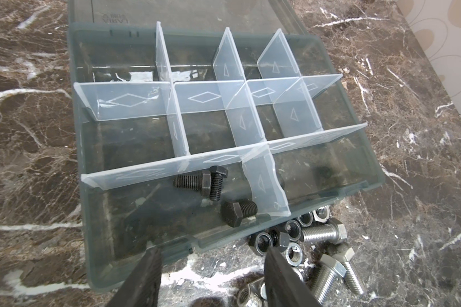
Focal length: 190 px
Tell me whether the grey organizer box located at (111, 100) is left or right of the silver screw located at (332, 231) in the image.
Left
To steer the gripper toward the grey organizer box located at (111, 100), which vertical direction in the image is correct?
Up
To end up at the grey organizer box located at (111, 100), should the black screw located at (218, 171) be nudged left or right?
Left
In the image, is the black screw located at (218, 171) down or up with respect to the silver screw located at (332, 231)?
Up
